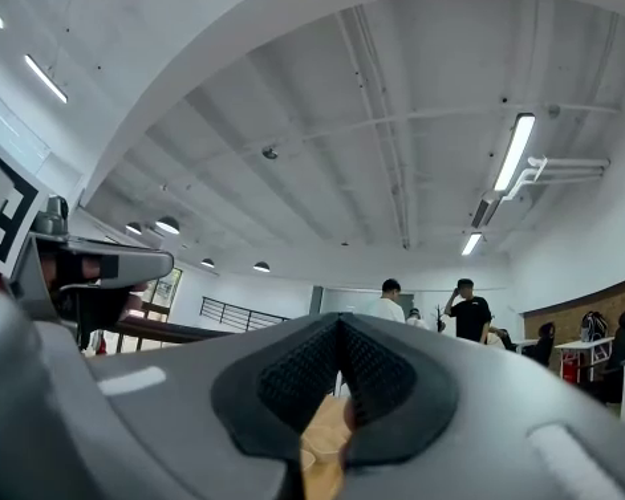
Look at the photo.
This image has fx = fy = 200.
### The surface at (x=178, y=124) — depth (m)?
Somewhere near 2.643 meters.

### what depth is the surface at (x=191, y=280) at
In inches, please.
I'd estimate 290.4 inches.

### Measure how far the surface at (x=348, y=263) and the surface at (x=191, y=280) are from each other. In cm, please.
Just about 597.6 centimeters.

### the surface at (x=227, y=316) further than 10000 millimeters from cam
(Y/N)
N.

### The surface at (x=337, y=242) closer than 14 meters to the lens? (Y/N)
Y.

